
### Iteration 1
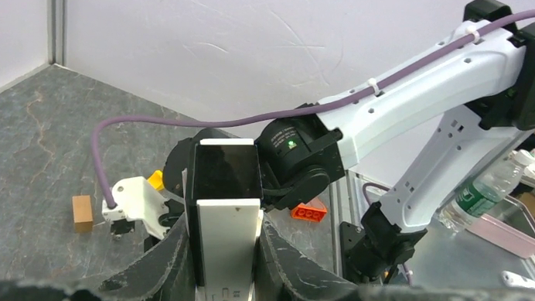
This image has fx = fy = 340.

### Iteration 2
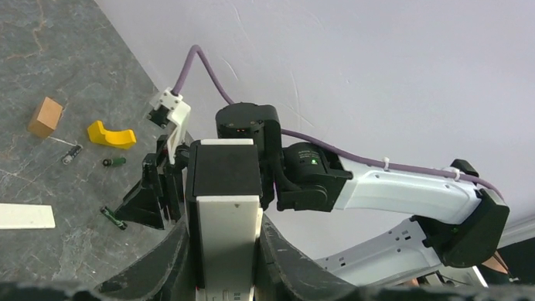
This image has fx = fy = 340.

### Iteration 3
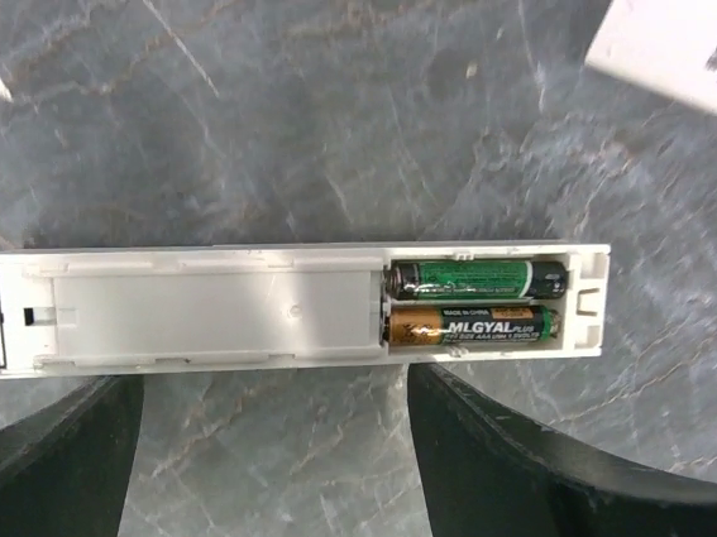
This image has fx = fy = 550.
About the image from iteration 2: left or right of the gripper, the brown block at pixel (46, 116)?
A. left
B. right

A


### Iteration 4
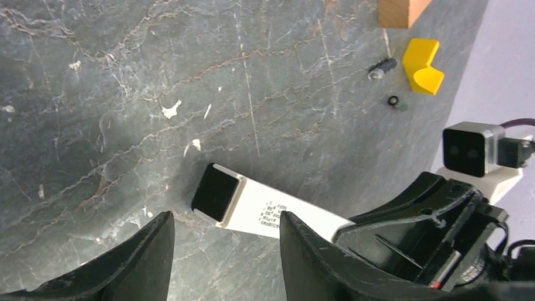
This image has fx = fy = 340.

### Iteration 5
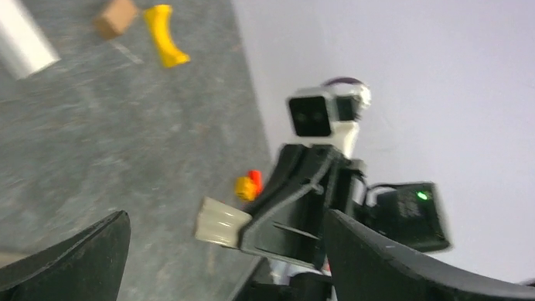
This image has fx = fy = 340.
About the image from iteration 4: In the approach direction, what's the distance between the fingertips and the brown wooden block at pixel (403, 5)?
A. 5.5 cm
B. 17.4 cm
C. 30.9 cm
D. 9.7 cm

B

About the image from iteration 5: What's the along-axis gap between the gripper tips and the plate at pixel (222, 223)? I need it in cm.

2.6 cm

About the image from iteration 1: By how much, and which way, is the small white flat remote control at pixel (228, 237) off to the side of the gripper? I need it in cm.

right: 0.1 cm

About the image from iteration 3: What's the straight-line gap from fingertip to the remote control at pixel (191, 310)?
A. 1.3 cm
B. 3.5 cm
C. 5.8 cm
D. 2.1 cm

B

